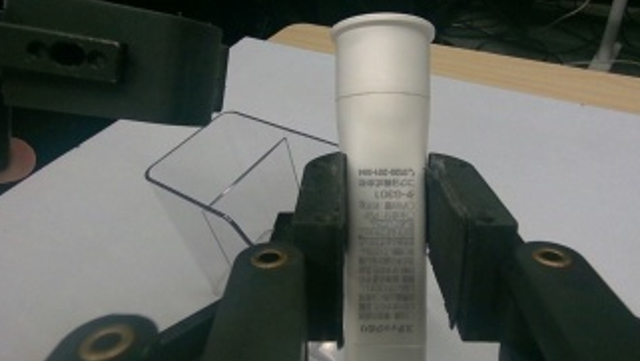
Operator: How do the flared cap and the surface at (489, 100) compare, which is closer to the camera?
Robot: It's the flared cap.
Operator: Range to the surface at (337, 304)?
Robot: It's about 7.3 cm away.
